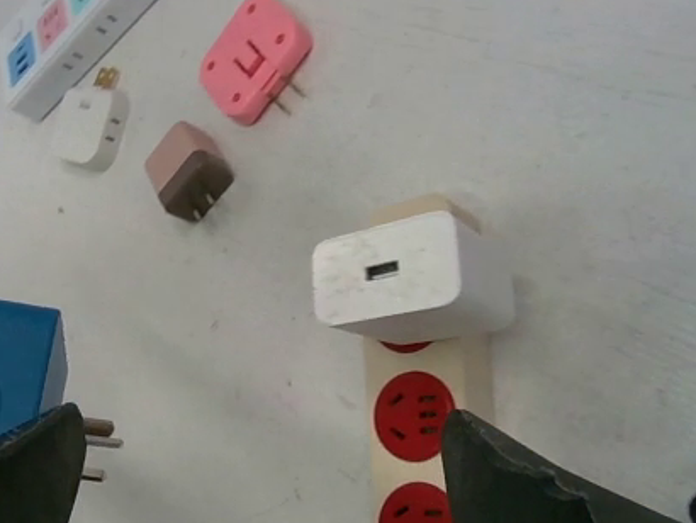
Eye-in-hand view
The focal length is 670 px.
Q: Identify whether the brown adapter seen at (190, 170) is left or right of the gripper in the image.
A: Left
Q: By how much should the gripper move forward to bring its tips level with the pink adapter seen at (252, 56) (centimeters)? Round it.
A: Around 29 cm
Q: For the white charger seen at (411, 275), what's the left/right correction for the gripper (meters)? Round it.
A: Right: 0.05 m
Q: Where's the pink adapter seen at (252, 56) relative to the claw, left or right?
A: Left
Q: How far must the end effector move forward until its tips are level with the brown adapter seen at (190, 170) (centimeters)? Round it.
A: Around 24 cm
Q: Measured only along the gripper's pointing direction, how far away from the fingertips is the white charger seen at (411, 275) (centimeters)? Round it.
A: Around 7 cm
